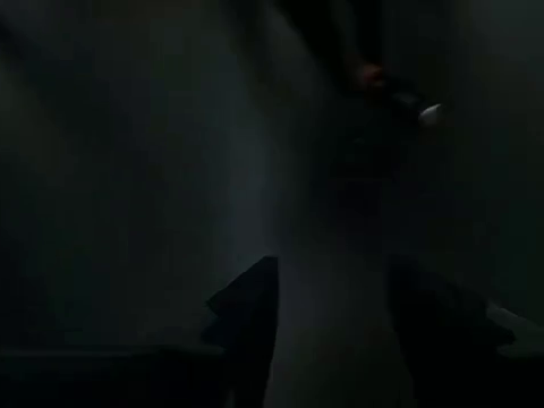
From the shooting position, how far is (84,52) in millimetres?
356

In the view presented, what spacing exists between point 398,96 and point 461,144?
11.2 cm

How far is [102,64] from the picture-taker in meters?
0.345

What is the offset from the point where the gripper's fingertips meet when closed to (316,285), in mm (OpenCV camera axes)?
(10, 30, 114)

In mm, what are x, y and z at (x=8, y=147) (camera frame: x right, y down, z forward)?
(-221, -47, 322)

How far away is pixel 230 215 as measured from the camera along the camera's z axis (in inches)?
10.00

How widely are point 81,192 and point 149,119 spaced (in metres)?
0.076

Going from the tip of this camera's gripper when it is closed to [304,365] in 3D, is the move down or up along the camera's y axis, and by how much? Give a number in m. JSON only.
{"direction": "down", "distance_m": 0.071}

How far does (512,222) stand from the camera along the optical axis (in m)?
0.215

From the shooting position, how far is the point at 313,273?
0.742 ft

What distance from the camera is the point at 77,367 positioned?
0.037 meters

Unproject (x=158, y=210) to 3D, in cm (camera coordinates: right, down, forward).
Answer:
(-8.0, 0.4, 26.7)

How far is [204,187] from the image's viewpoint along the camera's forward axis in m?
0.267

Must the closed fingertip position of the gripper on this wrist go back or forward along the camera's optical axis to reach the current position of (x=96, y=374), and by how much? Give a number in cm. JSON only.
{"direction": "back", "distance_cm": 7.1}

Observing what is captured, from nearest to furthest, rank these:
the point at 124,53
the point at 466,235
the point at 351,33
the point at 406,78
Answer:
the point at 351,33 → the point at 466,235 → the point at 406,78 → the point at 124,53

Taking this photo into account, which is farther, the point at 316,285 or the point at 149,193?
the point at 149,193

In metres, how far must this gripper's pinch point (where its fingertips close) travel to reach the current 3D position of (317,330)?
0.117

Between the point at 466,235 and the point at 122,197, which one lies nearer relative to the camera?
the point at 466,235

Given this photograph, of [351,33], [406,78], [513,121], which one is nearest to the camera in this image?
[351,33]

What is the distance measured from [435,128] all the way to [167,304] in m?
0.215

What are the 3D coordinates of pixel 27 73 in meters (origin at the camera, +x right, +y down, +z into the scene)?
(-0.228, -0.123, 0.359)

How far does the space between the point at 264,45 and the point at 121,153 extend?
148mm

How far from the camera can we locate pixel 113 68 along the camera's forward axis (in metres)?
0.339

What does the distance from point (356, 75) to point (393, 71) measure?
5.57 inches

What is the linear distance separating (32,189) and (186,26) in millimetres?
193

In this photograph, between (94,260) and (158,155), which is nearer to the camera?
(94,260)

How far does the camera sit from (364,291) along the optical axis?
215 millimetres
